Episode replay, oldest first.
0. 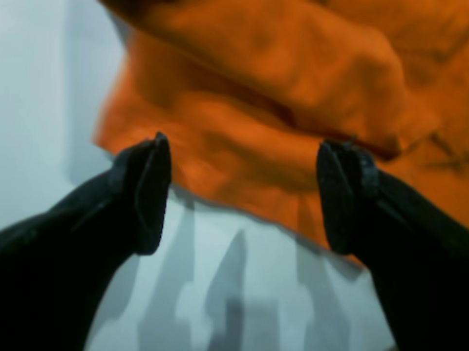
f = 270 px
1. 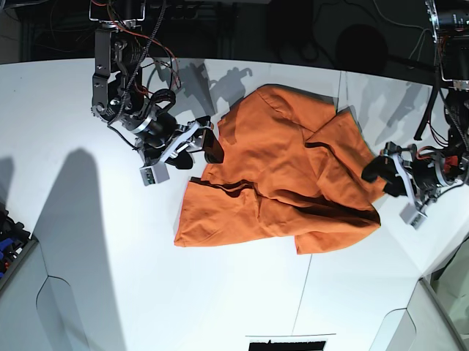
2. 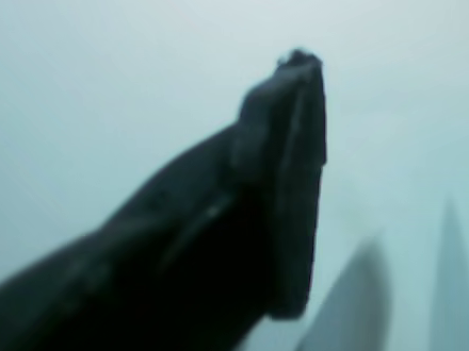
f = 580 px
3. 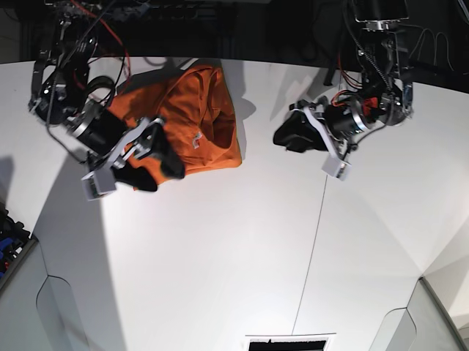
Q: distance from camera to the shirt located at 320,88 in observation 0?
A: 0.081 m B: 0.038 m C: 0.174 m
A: C
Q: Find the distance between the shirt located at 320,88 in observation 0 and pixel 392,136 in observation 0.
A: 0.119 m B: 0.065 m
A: B
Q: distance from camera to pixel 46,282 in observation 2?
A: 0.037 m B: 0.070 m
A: B
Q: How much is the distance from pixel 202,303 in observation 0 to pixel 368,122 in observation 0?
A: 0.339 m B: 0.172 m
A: B
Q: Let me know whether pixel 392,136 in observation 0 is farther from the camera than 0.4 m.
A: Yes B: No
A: B
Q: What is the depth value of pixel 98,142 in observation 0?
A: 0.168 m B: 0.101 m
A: A
